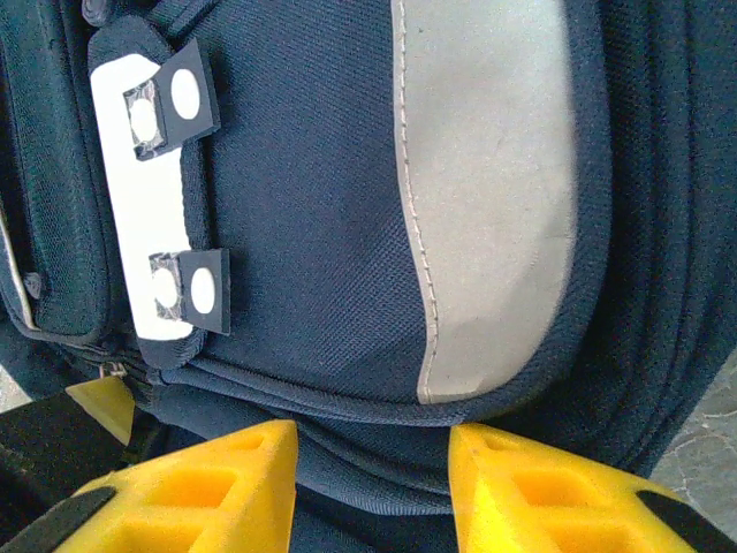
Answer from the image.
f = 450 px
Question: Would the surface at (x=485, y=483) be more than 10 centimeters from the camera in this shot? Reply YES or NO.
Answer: NO.

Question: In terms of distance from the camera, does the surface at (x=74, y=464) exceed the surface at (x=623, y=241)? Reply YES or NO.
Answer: YES.

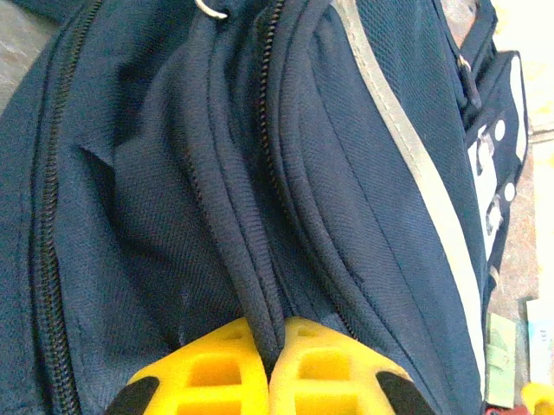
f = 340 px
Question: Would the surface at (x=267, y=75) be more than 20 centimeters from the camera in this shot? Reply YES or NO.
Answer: NO.

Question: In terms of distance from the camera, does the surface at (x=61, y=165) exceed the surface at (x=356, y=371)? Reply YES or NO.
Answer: YES.

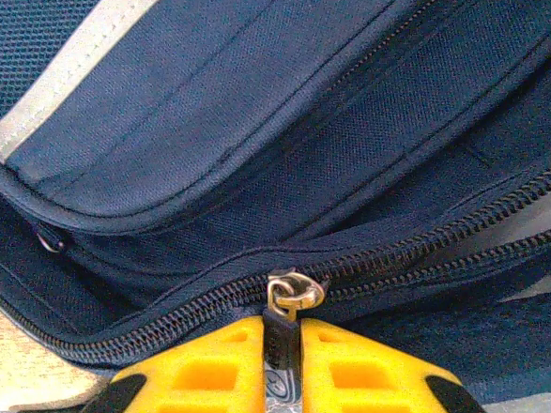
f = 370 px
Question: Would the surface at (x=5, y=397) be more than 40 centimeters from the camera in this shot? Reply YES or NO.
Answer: NO.

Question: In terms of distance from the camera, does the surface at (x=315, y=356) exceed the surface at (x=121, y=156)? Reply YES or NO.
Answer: NO.

